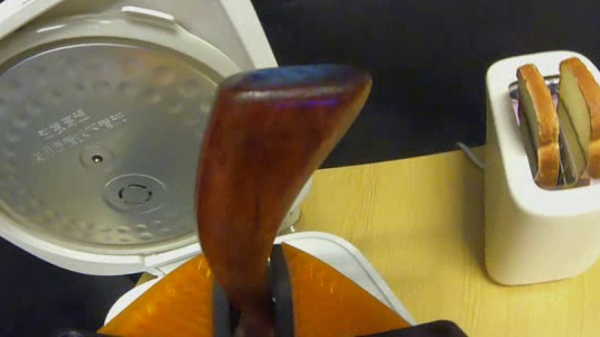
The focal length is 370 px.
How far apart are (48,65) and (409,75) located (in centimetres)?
48.0

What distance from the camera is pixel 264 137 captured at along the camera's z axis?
0.067m

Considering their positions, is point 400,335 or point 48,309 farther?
point 48,309

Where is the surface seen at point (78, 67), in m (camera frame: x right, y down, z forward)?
(-0.104, -0.049, 0.139)

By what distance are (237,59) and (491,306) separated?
1.191ft

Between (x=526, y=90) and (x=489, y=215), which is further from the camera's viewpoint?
(x=489, y=215)

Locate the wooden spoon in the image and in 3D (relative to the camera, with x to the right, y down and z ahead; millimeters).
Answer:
(263, 178), at (-7, 2, 74)

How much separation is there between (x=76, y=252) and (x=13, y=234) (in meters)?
0.055

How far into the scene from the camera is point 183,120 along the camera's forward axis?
18.2cm

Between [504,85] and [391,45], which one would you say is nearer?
[504,85]

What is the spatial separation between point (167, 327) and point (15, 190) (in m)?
0.179

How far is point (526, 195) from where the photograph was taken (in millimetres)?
226

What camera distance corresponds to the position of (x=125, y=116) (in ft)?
0.557

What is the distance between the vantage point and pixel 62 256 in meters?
0.235

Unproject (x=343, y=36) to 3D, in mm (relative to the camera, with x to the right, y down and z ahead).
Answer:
(64, -202, 462)

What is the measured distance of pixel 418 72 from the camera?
1.643ft

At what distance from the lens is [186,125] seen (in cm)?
18.5

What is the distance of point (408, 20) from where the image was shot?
44.2cm
